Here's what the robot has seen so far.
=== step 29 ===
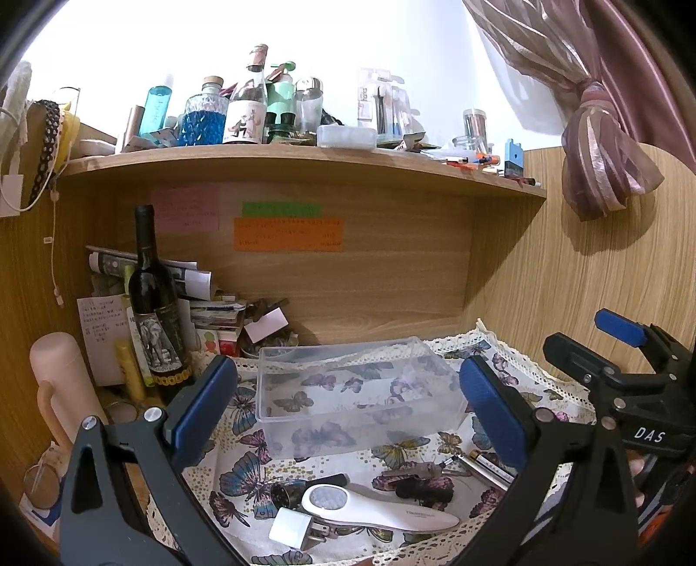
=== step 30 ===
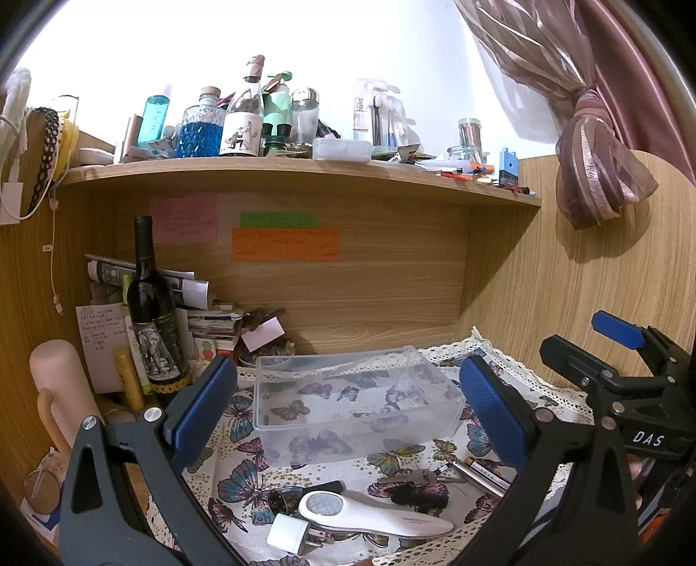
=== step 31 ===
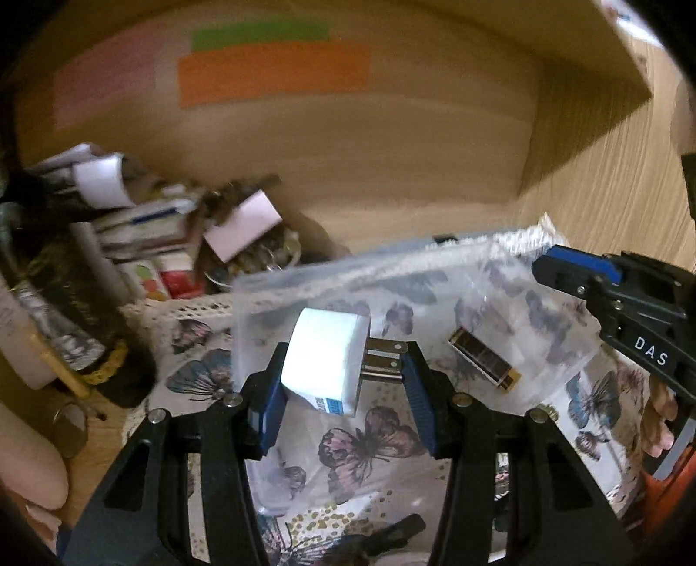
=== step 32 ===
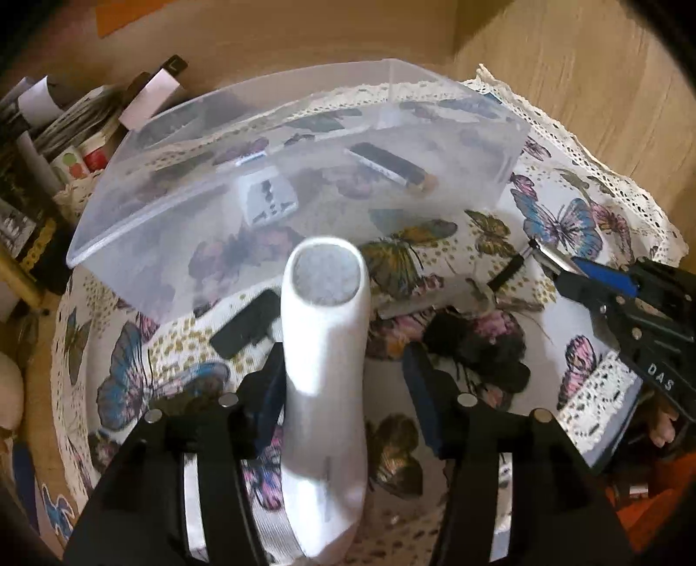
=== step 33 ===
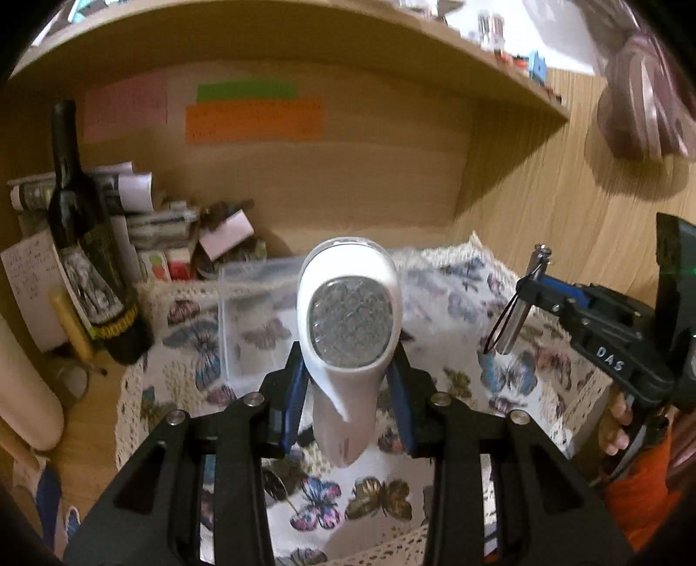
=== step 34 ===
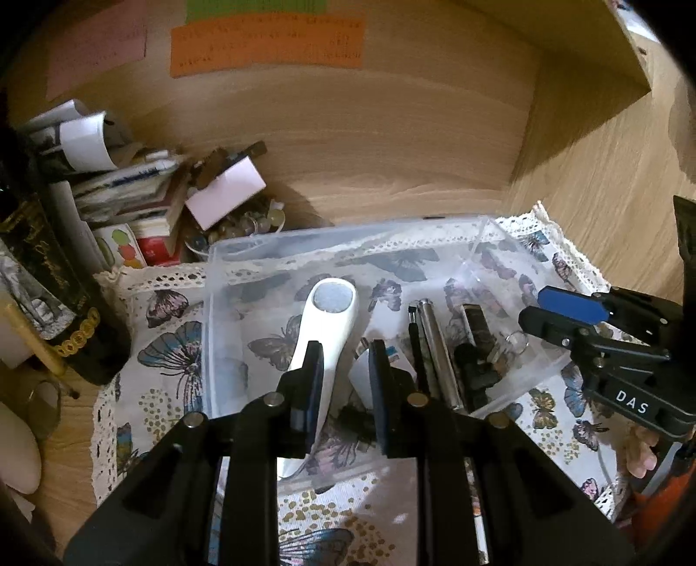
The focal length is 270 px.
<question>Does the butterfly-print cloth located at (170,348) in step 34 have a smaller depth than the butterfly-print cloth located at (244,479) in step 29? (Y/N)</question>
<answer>Y</answer>
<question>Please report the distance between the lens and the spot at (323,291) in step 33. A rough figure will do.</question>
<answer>10 cm</answer>
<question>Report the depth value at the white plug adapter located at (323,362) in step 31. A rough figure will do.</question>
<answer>9 cm</answer>
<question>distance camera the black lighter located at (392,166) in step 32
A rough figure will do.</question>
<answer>11 cm</answer>
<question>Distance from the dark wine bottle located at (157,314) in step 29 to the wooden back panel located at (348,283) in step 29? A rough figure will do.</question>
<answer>36 cm</answer>
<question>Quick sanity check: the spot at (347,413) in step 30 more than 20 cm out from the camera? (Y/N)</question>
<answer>Y</answer>
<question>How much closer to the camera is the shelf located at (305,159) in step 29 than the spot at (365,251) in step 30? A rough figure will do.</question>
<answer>27 cm</answer>
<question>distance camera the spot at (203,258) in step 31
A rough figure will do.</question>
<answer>23 cm</answer>
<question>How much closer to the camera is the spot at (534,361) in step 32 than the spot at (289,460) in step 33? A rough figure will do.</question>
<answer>7 cm</answer>
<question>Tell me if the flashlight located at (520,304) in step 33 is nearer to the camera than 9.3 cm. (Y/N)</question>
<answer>N</answer>
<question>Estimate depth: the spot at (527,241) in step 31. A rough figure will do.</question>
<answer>37 cm</answer>
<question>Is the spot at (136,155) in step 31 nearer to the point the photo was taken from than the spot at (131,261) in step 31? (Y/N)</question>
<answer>N</answer>
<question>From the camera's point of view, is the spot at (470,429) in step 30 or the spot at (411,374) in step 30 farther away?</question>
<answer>The spot at (411,374) in step 30</answer>
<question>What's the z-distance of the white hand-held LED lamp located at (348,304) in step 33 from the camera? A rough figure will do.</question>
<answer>10 cm</answer>
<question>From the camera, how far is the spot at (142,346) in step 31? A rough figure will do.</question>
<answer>19 cm</answer>
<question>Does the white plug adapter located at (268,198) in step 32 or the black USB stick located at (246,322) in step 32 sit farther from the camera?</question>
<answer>The black USB stick</answer>
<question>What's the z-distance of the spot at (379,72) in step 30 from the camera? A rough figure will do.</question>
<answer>47 cm</answer>
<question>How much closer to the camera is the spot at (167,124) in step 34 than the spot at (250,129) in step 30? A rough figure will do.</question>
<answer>7 cm</answer>
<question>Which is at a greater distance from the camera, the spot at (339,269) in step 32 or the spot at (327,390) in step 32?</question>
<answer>The spot at (339,269) in step 32</answer>
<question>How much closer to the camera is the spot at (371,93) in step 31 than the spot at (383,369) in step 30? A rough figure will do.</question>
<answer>25 cm</answer>
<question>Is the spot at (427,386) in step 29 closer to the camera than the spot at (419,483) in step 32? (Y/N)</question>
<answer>N</answer>
